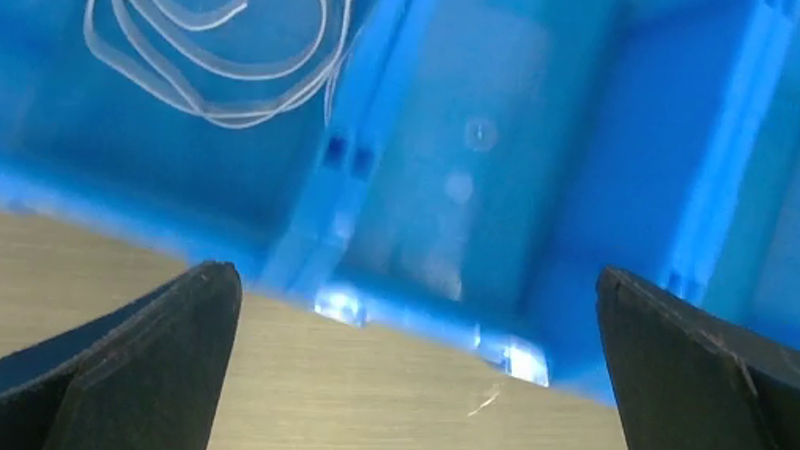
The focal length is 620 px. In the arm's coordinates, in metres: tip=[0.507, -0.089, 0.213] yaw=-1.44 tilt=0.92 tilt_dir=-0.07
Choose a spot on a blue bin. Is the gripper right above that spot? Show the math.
Blue bin: at (37, 128)
Spot straight below the gripper: (329, 239)
Error right in the image: about -0.139 m
Error up in the image: about 0.054 m
Image right, in the arm's axes = (cos(yaw), sin(yaw)) = (cos(-1.44), sin(-1.44)) = (0.130, -0.991)
Image up, in the arm's axes = (-sin(yaw), cos(yaw)) = (0.991, 0.130)
Move = error right * image right + error up * image up = -0.139 * (0.130, -0.991) + 0.054 * (0.991, 0.130) = (0.035, 0.145) m
New position = tip + move = (0.507, -0.089) + (0.035, 0.145) = (0.542, 0.056) m
Distance to move = sqrt(0.035^2 + 0.145^2) = 0.149 m
Lined up (within 0.02 m)? 0.149 >= 0.02, so no
